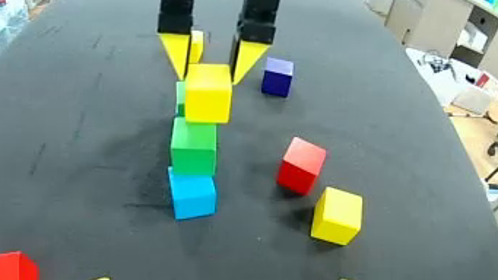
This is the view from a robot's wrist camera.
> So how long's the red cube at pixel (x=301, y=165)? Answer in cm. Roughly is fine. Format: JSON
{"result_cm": 4}
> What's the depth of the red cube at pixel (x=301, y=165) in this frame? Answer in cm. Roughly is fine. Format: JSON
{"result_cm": 24}
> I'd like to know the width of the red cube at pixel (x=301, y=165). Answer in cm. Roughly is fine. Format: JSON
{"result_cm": 3}
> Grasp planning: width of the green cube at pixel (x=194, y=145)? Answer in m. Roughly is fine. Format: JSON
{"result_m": 0.03}
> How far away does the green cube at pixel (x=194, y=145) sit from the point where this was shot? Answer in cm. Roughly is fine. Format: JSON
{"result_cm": 20}
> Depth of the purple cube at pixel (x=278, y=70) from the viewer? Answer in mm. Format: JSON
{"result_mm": 310}
